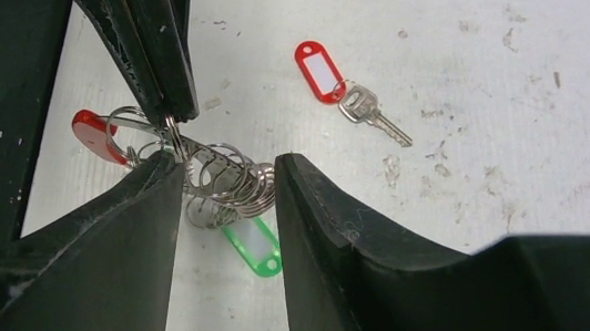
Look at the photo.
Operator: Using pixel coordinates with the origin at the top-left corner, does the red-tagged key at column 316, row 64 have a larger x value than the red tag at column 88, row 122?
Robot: yes
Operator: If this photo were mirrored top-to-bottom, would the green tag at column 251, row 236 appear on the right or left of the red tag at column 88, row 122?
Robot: right
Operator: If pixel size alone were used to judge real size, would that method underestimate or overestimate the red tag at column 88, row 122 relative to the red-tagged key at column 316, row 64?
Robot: overestimate
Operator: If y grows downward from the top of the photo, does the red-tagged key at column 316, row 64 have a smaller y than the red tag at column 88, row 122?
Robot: yes
